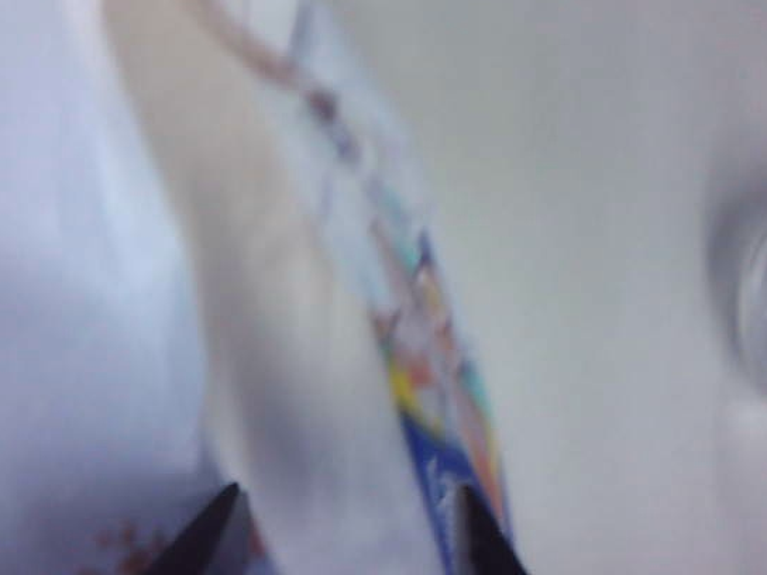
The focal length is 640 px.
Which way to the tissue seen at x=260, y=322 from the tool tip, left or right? left
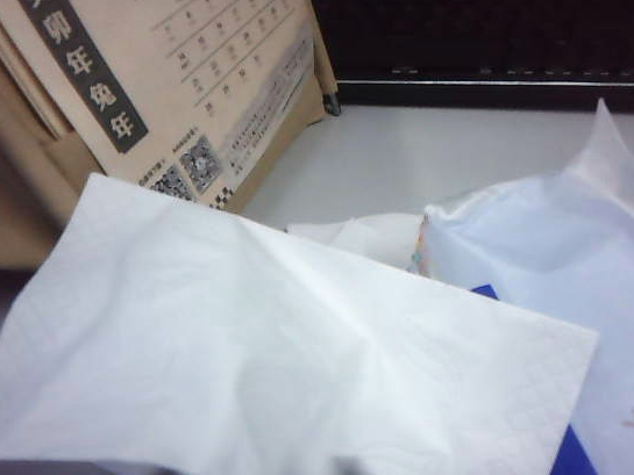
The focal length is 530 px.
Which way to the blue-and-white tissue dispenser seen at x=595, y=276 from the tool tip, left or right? right
